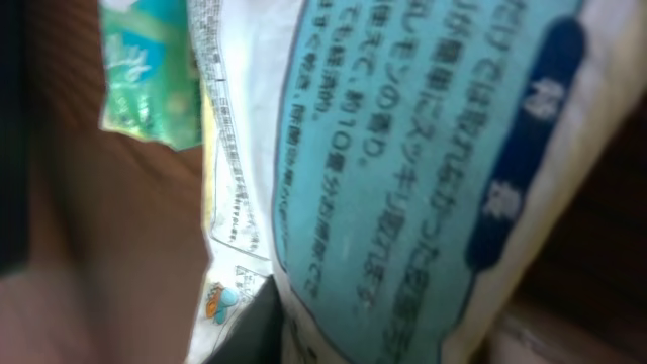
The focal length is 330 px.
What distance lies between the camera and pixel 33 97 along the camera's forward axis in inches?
9.87

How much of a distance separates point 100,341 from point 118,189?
13.1 cm

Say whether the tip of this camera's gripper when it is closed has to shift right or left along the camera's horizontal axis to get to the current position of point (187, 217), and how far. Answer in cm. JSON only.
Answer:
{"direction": "left", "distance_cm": 6.7}

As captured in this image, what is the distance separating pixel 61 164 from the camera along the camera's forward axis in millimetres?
241

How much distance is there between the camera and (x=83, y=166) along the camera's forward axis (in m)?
0.22

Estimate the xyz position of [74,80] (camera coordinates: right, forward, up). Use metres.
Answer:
(-0.161, 0.212, 0.066)

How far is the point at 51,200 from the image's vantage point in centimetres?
26.0

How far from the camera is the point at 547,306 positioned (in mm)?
86

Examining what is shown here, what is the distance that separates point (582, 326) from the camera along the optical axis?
0.272 ft

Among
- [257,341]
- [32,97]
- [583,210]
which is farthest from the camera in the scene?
[32,97]

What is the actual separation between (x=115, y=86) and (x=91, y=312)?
0.686 feet

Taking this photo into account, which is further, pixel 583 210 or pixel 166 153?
pixel 166 153

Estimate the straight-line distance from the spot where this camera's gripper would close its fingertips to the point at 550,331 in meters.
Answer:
0.06

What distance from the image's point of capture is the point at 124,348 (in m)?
0.22

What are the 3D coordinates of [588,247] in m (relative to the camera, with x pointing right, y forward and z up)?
(0.066, 0.080, -0.016)

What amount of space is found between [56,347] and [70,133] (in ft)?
0.69

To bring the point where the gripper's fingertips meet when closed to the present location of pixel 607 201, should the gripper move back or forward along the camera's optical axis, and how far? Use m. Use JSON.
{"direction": "back", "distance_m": 0.018}

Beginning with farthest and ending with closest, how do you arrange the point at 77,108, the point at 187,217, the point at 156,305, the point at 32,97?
1. the point at 32,97
2. the point at 77,108
3. the point at 156,305
4. the point at 187,217

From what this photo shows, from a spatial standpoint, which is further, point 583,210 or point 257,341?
point 583,210

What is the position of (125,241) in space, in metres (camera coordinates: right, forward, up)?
(-0.122, 0.204, -0.038)

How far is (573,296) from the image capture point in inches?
3.27

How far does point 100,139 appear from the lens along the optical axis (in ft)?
0.67

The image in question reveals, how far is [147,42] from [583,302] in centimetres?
15.0

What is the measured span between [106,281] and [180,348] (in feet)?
0.27

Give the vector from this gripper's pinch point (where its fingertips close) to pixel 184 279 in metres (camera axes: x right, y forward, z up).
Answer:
(-0.073, 0.080, -0.018)

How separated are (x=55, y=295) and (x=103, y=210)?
0.452 ft

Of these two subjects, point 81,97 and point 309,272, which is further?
point 81,97
